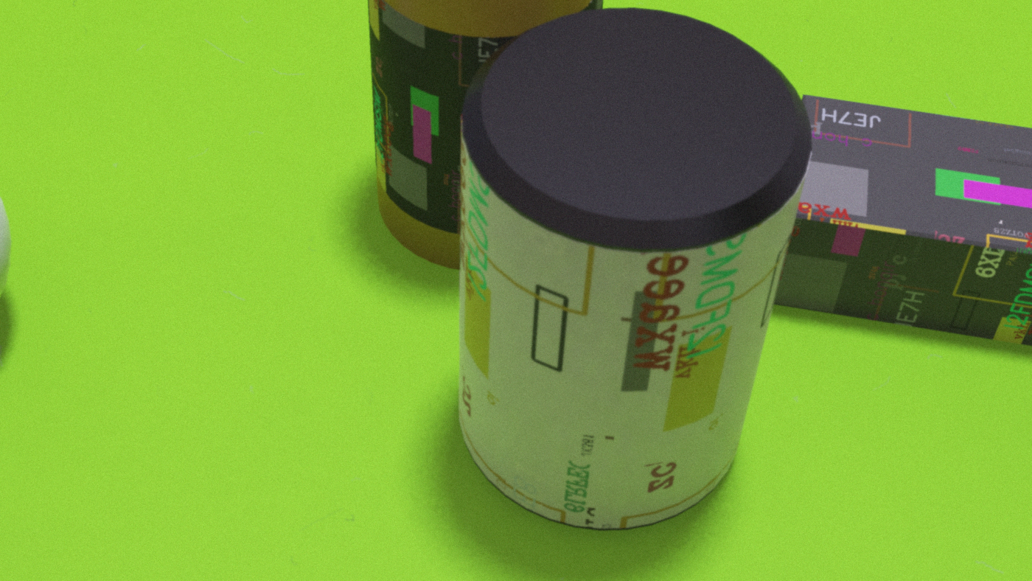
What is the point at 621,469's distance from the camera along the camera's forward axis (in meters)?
0.351

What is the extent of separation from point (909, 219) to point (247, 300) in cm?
18.2

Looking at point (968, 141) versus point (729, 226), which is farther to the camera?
point (968, 141)

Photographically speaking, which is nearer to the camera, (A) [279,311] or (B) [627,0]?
(A) [279,311]

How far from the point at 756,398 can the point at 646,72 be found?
0.385ft

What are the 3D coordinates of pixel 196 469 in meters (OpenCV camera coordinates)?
(-0.081, 0.045, 0.383)

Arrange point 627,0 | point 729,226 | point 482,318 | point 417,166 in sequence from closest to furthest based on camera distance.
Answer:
point 729,226 < point 482,318 < point 417,166 < point 627,0

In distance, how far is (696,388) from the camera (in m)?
0.333

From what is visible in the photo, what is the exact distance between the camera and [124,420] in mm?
393

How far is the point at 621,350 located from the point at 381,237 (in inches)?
5.45

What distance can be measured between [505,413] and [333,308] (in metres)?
0.087

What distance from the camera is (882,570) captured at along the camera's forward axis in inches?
14.60

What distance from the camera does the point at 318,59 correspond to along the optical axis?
48.9 cm

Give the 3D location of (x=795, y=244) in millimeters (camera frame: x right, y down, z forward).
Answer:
(75, -12, 406)

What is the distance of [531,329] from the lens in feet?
1.059

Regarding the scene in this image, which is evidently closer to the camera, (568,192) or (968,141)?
(568,192)

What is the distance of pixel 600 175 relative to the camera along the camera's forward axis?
302 mm

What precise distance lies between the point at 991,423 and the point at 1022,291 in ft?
0.119

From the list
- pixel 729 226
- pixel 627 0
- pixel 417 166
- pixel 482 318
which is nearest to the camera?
pixel 729 226

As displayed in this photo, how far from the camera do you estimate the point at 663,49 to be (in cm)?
32.8

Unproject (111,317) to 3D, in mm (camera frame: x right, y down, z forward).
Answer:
(-111, 7, 415)

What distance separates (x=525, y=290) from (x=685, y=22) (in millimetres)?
72

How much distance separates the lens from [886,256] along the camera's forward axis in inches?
15.88
